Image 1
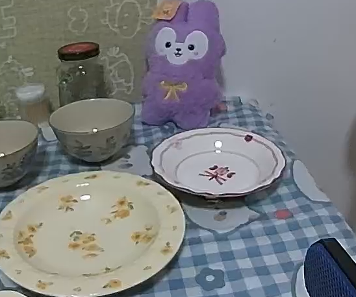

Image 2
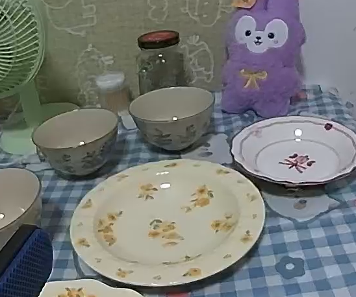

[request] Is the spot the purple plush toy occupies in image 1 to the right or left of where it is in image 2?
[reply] left
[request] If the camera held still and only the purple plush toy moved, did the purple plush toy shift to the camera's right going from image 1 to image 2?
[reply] yes
